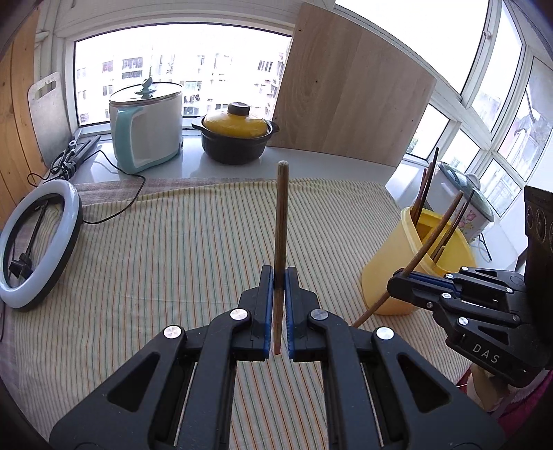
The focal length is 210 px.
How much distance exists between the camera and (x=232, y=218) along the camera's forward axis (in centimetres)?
34.1

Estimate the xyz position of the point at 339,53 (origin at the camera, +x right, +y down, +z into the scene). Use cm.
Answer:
(15.4, -41.1, 39.5)

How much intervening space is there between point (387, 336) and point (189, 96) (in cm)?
62.8

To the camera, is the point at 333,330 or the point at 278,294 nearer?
the point at 333,330

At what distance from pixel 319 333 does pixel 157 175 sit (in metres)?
0.41

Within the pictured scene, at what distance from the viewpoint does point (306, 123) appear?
20.76 inches

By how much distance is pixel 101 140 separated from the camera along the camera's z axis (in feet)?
1.32

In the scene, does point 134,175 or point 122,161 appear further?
point 134,175

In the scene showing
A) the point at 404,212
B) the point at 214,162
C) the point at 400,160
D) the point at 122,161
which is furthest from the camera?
the point at 400,160

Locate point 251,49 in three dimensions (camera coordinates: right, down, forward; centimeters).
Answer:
(-6.7, -44.1, 42.4)

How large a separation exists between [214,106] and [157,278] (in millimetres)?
490

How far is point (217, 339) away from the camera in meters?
0.07

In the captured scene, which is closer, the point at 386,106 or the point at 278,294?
the point at 278,294

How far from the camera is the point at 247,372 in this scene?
0.623ft

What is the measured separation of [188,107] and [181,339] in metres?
0.60

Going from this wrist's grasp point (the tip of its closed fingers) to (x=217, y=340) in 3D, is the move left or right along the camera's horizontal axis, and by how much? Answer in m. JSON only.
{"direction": "left", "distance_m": 0.021}

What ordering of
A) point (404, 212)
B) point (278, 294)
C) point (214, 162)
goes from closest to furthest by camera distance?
point (278, 294), point (404, 212), point (214, 162)

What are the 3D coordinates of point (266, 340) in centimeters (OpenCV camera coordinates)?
(-0.4, 4.6, 7.1)

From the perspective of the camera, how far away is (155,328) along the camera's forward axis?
7.64 inches

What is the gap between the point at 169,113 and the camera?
0.33 meters

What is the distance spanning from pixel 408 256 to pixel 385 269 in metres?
0.05

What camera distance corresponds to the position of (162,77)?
40.6 centimetres

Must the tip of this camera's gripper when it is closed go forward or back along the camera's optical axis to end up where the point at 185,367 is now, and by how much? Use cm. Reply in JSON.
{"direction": "back", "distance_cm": 7.0}

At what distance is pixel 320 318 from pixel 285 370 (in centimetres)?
18.4

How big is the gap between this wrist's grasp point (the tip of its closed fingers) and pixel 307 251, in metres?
0.21

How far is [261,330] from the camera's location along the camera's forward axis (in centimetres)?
7.5

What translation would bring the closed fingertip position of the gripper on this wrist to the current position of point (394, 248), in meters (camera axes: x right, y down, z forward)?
(0.149, 0.003, 0.108)
